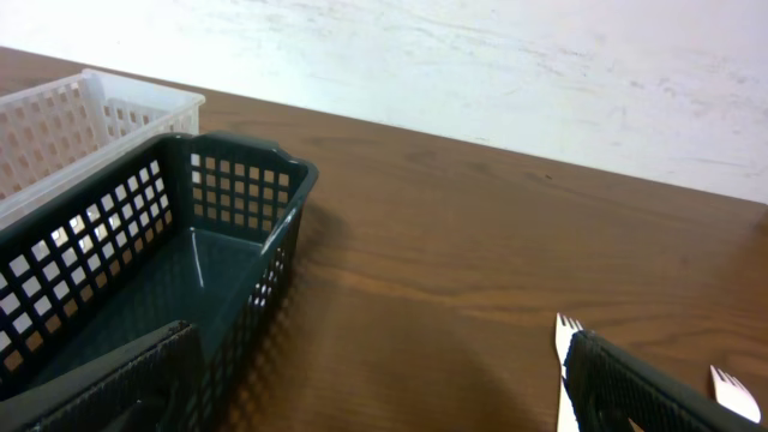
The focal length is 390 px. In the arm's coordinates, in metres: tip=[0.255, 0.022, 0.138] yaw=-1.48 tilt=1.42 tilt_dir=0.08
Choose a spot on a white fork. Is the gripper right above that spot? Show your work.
White fork: pixel (735, 397)
Going straight down, the gripper lands: below the image
Error right in the image ≈ 0.281 m
Error up in the image ≈ 0.107 m
Image right, in the arm's axes = (cos(yaw), sin(yaw)) = (cos(-1.48), sin(-1.48)) = (0.091, -0.996)
Image up, in the arm's axes = (-sin(yaw), cos(yaw)) = (0.996, 0.091)
Move = error right × image right + error up × image up = 0.281 × (0.091, -0.996) + 0.107 × (0.996, 0.091) = (0.132, -0.270) m
Target = tip + move = (0.255, 0.022) + (0.132, -0.270) = (0.387, -0.248) m
Distance to move = √(0.132² + (-0.270)²) = 0.301 m
Lined up (within 0.02 m)? 0.301 ≥ 0.02, so no
